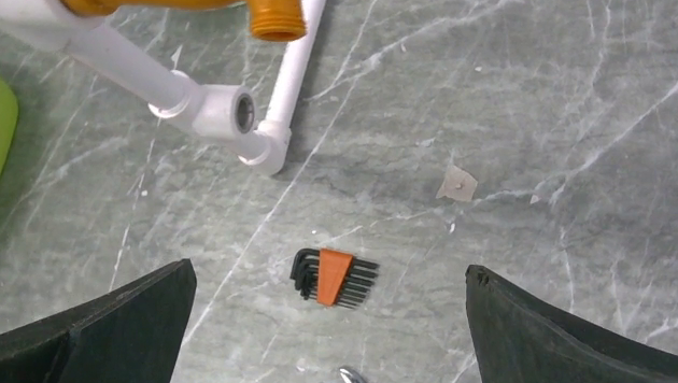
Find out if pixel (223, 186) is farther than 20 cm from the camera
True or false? true
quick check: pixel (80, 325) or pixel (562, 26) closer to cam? Pixel (80, 325), by the look of it.
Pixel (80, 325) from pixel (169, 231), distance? That's roughly 42.4 cm.
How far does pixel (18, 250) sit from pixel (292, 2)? approx 53.8 cm
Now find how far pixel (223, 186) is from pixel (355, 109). I'd say 15.9 cm.
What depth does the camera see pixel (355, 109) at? Somewhere near 47.0 cm.
